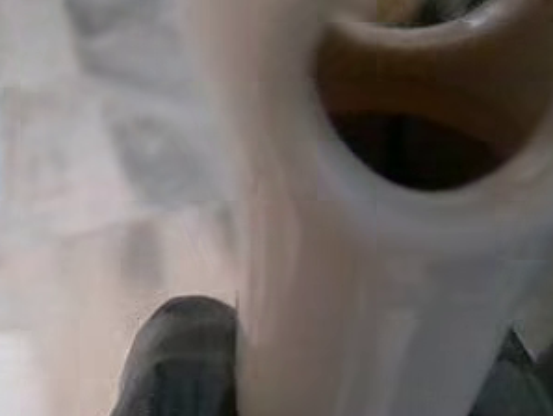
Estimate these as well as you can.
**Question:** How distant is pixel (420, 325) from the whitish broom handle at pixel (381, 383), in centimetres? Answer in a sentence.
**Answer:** Going straight from the whitish broom handle at pixel (381, 383) to pixel (420, 325) covers 0.6 cm.

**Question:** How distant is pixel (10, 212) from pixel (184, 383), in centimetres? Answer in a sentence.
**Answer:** Going straight from pixel (184, 383) to pixel (10, 212) covers 99.4 cm.

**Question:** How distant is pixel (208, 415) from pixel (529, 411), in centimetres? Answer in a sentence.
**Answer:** Going straight from pixel (529, 411) to pixel (208, 415) covers 3.0 cm.

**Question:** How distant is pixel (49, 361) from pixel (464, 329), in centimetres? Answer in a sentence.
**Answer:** Going straight from pixel (464, 329) to pixel (49, 361) covers 89.1 cm.

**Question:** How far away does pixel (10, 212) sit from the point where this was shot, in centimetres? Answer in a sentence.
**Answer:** The distance from the camera to pixel (10, 212) is 100.4 cm.

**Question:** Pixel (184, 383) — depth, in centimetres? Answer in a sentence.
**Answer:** The camera sees pixel (184, 383) at a depth of 7.2 cm.

